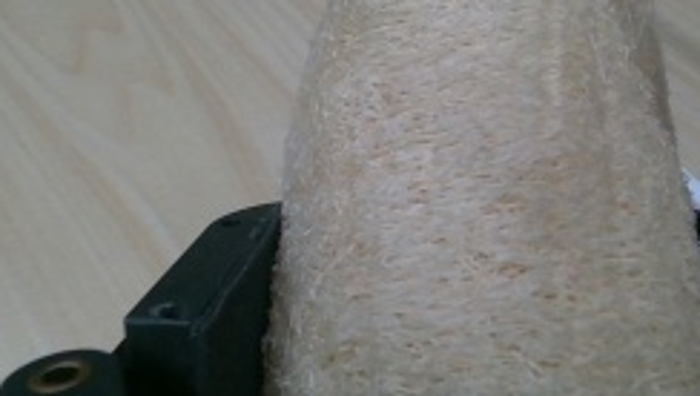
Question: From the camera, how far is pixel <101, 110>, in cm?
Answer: I'd estimate 22.7 centimeters.

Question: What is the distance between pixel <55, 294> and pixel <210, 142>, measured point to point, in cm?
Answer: About 6.6 centimeters.

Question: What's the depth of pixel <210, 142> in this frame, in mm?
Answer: The depth is 215 millimeters.

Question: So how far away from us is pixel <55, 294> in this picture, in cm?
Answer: Its depth is about 19.0 centimeters.

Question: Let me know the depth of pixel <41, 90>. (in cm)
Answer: 23.5 centimeters or so.

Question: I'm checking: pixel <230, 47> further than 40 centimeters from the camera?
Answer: no

